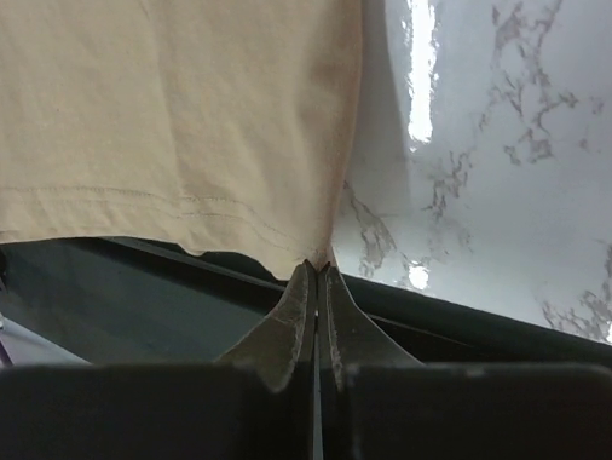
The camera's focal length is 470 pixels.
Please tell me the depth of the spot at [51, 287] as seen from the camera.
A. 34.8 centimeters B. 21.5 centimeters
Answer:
A. 34.8 centimeters
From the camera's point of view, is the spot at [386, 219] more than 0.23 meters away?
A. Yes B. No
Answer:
B. No
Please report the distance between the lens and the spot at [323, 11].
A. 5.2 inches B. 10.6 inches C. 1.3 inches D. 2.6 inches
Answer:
A. 5.2 inches
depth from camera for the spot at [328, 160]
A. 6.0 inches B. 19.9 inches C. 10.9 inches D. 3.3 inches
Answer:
A. 6.0 inches
